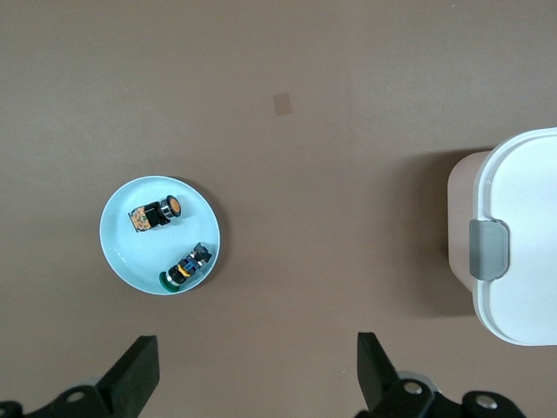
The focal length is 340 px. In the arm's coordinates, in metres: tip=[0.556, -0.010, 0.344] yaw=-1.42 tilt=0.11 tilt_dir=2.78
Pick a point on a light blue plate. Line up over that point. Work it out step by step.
Light blue plate: pixel (137, 256)
Spot straight below the gripper: (286, 211)
Error right in the image: about -0.238 m
Error up in the image: about -0.069 m
Image right, in the arm's axes = (cos(yaw), sin(yaw)) = (cos(-1.42), sin(-1.42)) = (0.150, -0.989)
Image up, in the arm's axes = (-sin(yaw), cos(yaw)) = (0.989, 0.150)
Move = error right * image right + error up * image up = -0.238 * (0.150, -0.989) + (-0.069) * (0.989, 0.150) = (-0.104, 0.225) m
Goal = tip + move = (0.556, -0.010) + (-0.104, 0.225) = (0.452, 0.215) m
Distance to move = sqrt((-0.104)^2 + 0.225^2) = 0.248 m
Lined up before moving (within 0.02 m)? 0.248 >= 0.02, so no
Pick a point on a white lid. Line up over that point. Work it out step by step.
White lid: pixel (515, 187)
Spot straight below the gripper: (286, 211)
Error right in the image: about 0.238 m
Error up in the image: about 0.049 m
Image right, in the arm's axes = (cos(yaw), sin(yaw)) = (cos(-1.42), sin(-1.42)) = (0.150, -0.989)
Image up, in the arm's axes = (-sin(yaw), cos(yaw)) = (0.989, 0.150)
Move = error right * image right + error up * image up = 0.238 * (0.150, -0.989) + 0.049 * (0.989, 0.150) = (0.084, -0.228) m
Goal = tip + move = (0.556, -0.010) + (0.084, -0.228) = (0.640, -0.238) m
Distance to move = sqrt(0.084^2 + (-0.228)^2) = 0.243 m
Lined up before moving (within 0.02 m)? 0.243 >= 0.02, so no
